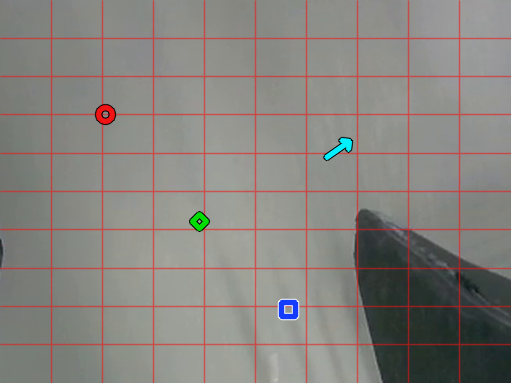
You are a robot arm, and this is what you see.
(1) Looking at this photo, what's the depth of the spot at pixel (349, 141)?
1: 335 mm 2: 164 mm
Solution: 1
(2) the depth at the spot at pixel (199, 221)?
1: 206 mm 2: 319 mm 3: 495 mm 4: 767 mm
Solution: 2
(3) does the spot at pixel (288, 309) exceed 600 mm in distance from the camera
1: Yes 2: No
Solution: 2
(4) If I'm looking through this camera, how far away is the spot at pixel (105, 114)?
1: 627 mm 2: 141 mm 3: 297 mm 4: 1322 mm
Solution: 3
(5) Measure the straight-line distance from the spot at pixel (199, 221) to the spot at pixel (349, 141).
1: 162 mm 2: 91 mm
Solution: 2
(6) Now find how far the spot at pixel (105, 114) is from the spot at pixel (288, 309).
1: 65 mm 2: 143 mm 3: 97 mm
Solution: 2
